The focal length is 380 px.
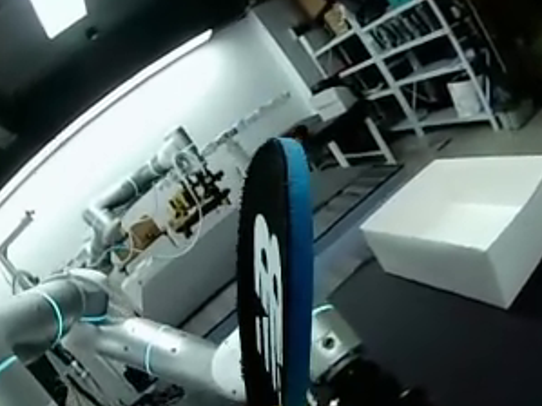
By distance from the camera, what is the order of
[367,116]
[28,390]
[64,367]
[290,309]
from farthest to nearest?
1. [367,116]
2. [64,367]
3. [28,390]
4. [290,309]

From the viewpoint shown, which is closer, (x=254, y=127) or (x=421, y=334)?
(x=421, y=334)

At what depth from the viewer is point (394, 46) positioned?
11.886 feet

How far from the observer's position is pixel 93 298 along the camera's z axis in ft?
2.143

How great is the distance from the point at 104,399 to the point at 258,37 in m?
4.497

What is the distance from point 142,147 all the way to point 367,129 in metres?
2.538

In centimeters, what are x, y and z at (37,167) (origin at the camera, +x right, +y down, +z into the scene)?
(-279.2, -53.8, 396.0)

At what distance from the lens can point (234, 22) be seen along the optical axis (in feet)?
15.437

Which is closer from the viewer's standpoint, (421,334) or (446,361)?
(446,361)

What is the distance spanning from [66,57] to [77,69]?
9.35 inches

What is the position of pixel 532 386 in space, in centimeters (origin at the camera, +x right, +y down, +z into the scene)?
(37.6, 24.8, 40.4)

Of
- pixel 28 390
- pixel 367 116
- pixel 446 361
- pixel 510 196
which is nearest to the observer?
pixel 28 390

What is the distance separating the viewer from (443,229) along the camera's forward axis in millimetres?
891

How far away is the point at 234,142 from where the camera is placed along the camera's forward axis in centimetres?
407.7

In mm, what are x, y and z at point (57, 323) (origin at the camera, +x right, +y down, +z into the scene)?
(-337, 172, 504)

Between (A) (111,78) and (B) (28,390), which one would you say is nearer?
(B) (28,390)

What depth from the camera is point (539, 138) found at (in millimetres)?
2518

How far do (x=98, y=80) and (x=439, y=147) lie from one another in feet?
12.950

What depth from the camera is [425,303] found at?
717mm

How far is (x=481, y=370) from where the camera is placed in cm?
49.2

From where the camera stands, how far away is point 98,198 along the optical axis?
143.9cm

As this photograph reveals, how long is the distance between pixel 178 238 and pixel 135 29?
8.962 ft

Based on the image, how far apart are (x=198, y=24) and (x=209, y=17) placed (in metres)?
0.175
